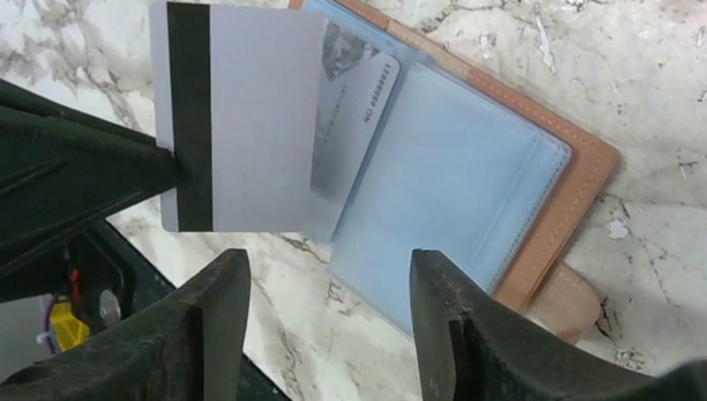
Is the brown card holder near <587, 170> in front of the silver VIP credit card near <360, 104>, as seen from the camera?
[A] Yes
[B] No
[A] Yes
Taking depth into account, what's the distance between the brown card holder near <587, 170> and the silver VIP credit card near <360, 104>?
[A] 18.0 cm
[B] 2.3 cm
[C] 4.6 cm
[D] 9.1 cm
[D] 9.1 cm
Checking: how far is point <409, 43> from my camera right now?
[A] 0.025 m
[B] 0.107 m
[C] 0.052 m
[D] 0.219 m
[D] 0.219 m
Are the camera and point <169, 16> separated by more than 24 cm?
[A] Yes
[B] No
[B] No
